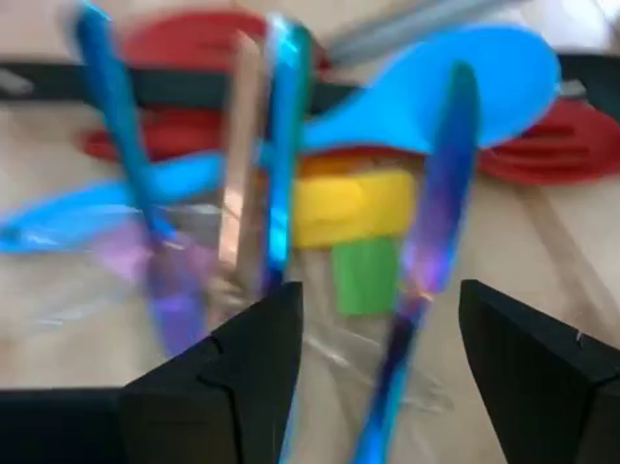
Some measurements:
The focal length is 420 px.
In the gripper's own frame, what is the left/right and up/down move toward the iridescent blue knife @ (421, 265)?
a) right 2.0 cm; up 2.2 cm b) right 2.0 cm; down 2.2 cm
b) right 2.0 cm; down 2.2 cm
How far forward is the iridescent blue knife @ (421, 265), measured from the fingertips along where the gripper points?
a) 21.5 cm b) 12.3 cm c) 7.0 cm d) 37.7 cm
c) 7.0 cm
